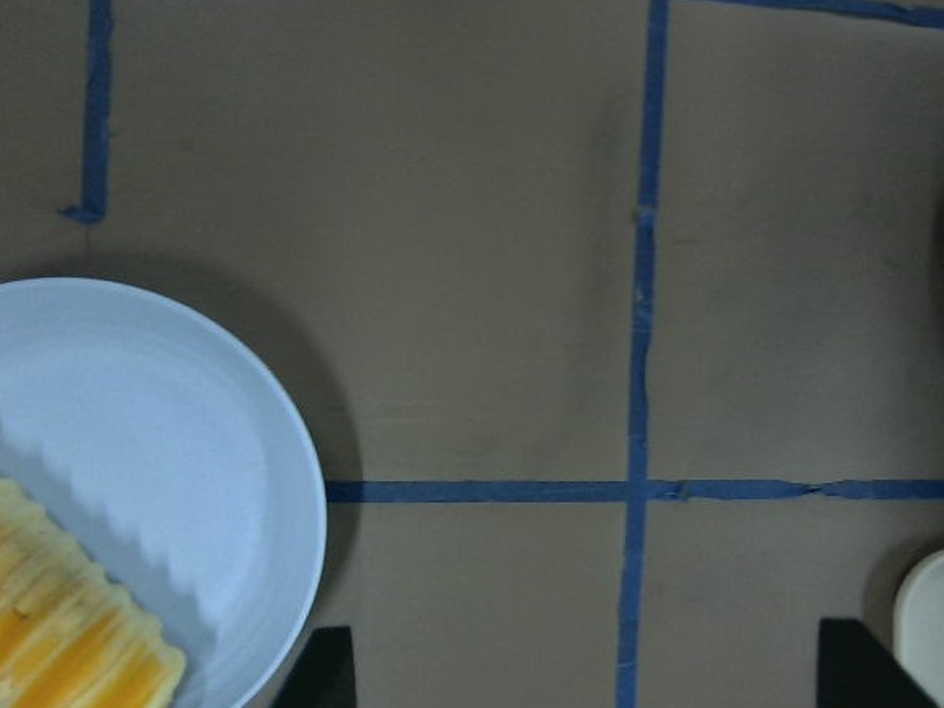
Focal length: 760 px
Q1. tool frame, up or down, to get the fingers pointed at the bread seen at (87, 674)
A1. down

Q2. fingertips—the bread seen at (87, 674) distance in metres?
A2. 0.226

